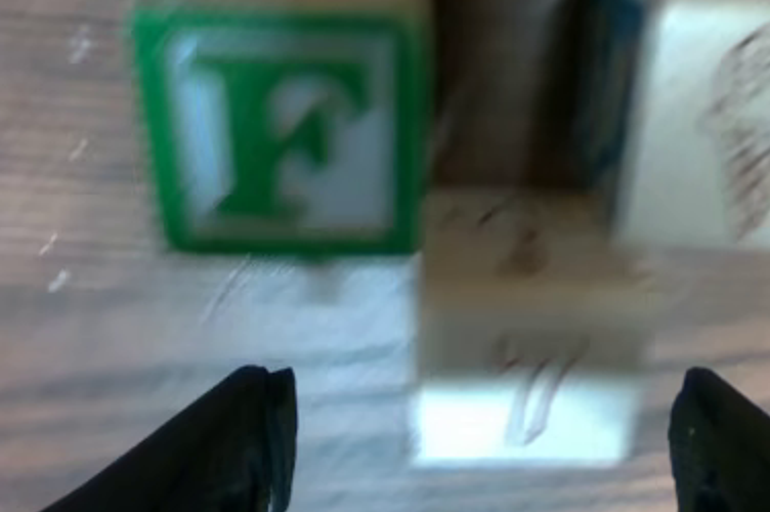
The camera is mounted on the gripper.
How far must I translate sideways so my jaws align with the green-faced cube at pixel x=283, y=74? left 1.7 centimeters
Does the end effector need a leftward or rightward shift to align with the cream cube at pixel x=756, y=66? right
